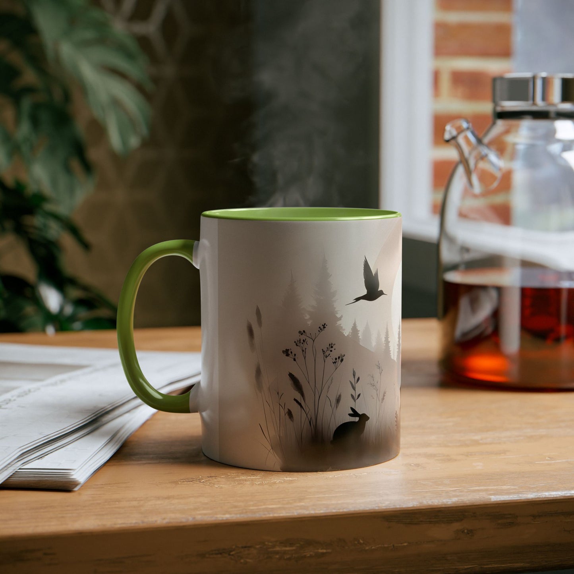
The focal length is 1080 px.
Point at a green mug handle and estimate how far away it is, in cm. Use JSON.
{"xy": [128, 325], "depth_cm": 43.3}
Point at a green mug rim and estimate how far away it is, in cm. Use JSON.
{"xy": [301, 214], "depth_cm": 46.5}
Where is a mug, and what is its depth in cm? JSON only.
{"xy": [290, 336], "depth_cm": 40.2}
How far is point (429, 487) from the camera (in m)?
0.40
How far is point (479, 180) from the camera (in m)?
0.55
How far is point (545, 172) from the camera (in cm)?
53.8
